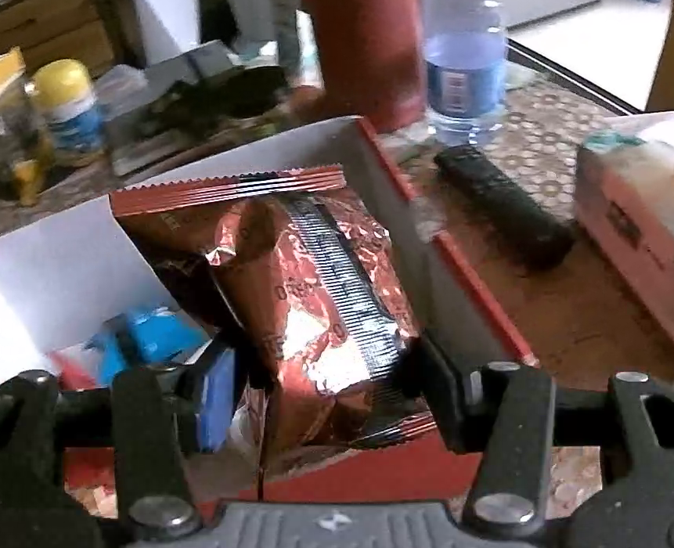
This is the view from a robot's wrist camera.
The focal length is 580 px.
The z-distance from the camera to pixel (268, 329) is 128 mm.
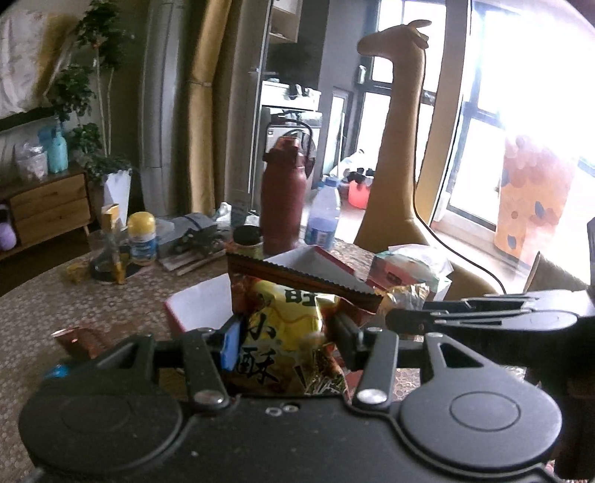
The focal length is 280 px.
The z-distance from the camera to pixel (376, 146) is 2592 mm.
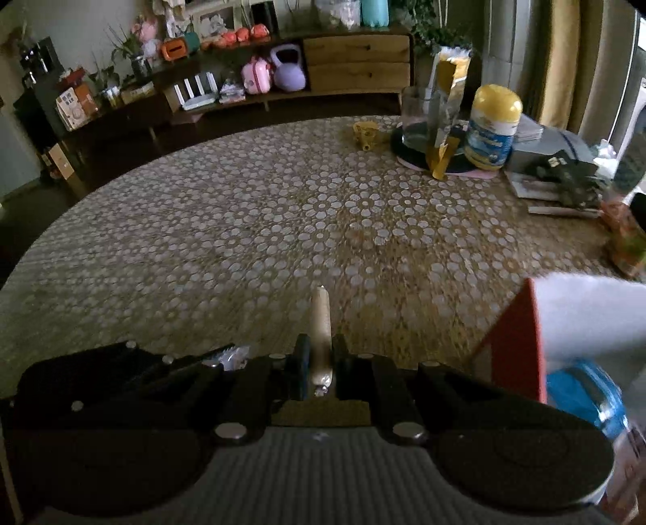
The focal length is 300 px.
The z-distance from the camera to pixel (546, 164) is 298 mm.
